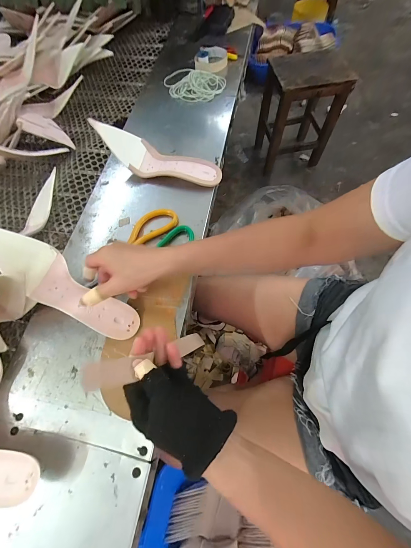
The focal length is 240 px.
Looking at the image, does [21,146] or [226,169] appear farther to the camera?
[226,169]

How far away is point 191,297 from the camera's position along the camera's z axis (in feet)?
1.22

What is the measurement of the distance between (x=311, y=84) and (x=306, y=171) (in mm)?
509

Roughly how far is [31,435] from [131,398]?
189 millimetres

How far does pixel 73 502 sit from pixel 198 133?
2.662 ft

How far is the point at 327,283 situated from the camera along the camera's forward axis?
1.611ft

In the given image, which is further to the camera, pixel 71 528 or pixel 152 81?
pixel 152 81

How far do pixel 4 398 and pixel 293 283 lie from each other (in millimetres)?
517

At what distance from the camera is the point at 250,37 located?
0.65 m

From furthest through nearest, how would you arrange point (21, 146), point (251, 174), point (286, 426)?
point (251, 174), point (21, 146), point (286, 426)

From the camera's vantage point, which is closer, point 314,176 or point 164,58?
point 164,58

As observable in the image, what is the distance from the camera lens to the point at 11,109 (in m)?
0.47

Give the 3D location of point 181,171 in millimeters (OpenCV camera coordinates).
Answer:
(-45, -193, 451)

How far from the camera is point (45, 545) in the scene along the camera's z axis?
26.8cm

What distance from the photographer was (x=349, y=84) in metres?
1.03

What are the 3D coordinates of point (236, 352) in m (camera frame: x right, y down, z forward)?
(0.097, 0.248, 0.758)

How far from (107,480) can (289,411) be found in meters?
0.28

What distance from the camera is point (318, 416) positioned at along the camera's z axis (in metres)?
0.35

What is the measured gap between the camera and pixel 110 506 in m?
0.28

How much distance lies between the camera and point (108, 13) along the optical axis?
2.032 ft

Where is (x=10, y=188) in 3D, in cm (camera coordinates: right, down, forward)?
(-42.2, -18.5, 52.0)

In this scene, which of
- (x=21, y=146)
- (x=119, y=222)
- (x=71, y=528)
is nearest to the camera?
(x=71, y=528)

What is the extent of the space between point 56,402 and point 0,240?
0.767ft
